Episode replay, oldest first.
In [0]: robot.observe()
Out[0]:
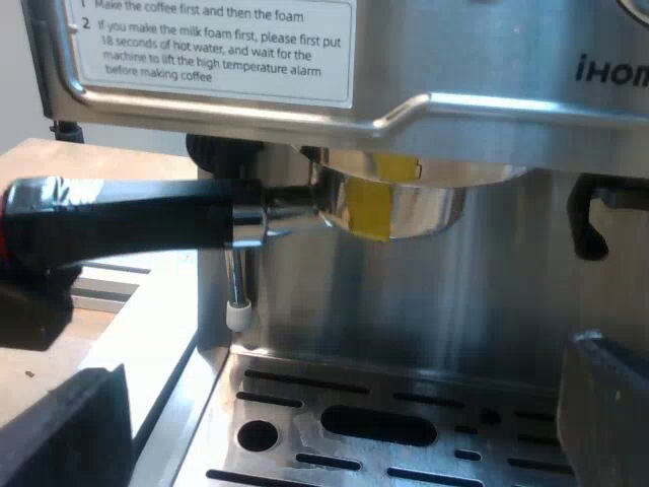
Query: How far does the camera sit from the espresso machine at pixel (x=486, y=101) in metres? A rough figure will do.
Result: 0.15 metres
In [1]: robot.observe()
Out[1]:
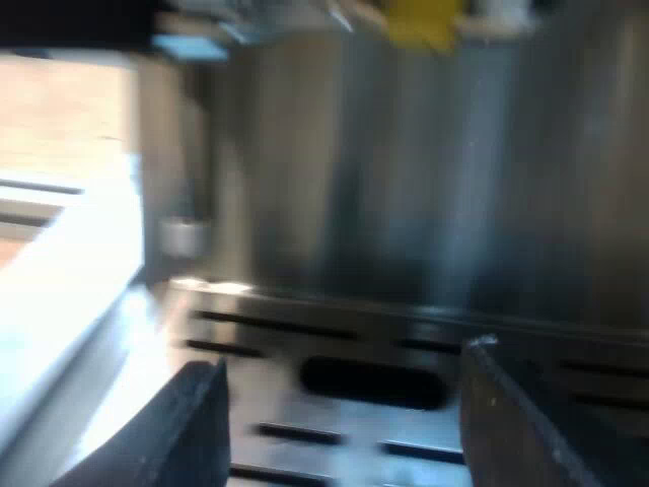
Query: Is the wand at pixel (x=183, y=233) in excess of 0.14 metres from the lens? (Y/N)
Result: Y
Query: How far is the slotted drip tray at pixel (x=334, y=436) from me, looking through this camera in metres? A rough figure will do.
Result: 0.20 metres
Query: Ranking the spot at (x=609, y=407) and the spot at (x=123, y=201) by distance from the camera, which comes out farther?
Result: the spot at (x=123, y=201)
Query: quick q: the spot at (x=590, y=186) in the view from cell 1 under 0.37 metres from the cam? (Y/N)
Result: Y
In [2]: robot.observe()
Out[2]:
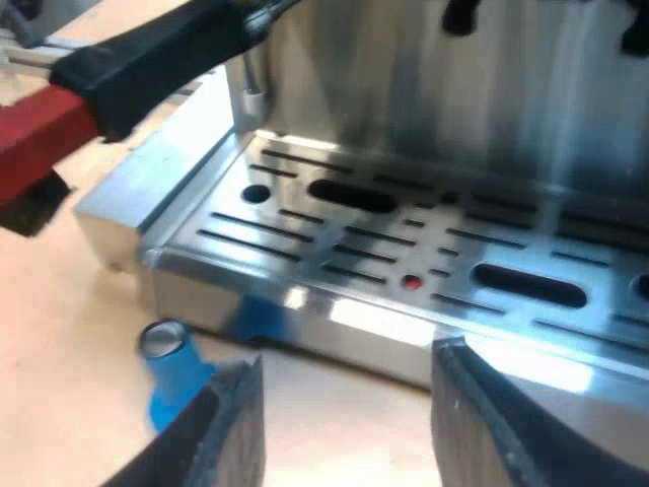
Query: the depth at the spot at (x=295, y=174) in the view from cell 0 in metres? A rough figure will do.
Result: 0.29 metres
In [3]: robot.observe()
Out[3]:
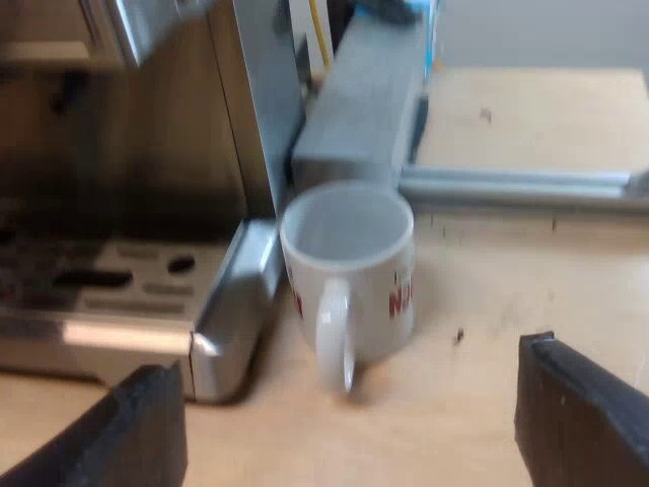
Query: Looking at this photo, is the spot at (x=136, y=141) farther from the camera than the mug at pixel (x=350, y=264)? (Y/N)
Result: Y
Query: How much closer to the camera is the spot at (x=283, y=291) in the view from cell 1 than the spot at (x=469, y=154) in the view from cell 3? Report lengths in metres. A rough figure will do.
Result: 0.31 metres
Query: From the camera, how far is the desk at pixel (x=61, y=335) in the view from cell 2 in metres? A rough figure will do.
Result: 0.38 metres
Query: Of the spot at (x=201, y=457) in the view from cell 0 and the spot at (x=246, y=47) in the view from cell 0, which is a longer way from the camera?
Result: the spot at (x=201, y=457) in the view from cell 0
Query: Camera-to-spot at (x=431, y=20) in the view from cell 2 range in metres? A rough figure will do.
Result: 0.32 metres
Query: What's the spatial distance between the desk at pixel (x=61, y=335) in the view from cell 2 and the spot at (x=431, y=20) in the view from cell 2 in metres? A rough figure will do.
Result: 0.28 metres
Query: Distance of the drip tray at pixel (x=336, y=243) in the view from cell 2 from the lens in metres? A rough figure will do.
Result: 0.34 metres
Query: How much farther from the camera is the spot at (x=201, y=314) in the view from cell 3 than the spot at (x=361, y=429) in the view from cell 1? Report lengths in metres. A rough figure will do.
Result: 0.17 metres
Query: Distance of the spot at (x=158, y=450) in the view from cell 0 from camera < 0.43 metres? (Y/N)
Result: Y
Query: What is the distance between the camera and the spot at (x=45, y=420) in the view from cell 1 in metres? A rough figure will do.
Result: 0.20 metres
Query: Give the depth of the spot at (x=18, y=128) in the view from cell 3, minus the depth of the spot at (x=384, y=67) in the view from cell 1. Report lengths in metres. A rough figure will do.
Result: 0.24 metres
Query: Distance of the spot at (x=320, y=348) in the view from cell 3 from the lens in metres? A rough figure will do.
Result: 0.33 metres
